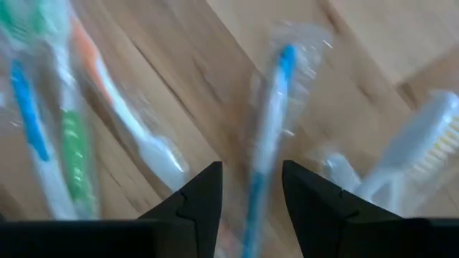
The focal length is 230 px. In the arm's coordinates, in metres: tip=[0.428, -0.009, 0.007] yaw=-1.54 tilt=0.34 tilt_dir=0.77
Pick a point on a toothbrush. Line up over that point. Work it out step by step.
Toothbrush: at (270, 132)
Spot straight below the gripper: (258, 163)
Offset right in the image ≈ 0.005 m
Offset up in the image ≈ 0.016 m
Image right, in the arm's axes = (cos(yaw), sin(yaw)) = (cos(-1.54), sin(-1.54)) = (0.031, -1.000)
Image up, in the arm's axes = (-sin(yaw), cos(yaw)) = (1.000, 0.031)
Move = offset right · image right + offset up · image up = 0.005 · (0.031, -1.000) + 0.016 · (1.000, 0.031) = (0.016, -0.005) m
New position = tip + move = (0.428, -0.009) + (0.016, -0.005) = (0.444, -0.014) m
Distance to move = √(0.016² + (-0.005)²) = 0.017 m
Lined up to begin with (within 0.02 m)? 0.017 < 0.02, so yes
